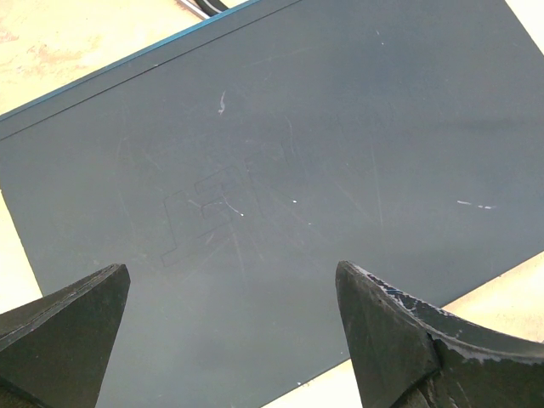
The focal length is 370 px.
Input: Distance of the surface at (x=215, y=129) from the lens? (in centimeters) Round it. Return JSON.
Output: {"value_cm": 29}
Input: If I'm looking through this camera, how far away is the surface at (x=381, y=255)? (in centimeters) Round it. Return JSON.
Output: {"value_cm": 28}
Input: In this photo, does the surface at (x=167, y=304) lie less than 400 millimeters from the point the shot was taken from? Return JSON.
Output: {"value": true}
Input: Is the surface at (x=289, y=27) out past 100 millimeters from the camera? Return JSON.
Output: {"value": true}
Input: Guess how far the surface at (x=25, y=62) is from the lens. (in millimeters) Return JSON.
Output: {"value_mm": 335}
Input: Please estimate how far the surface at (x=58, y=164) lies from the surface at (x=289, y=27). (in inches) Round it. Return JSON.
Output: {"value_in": 9}
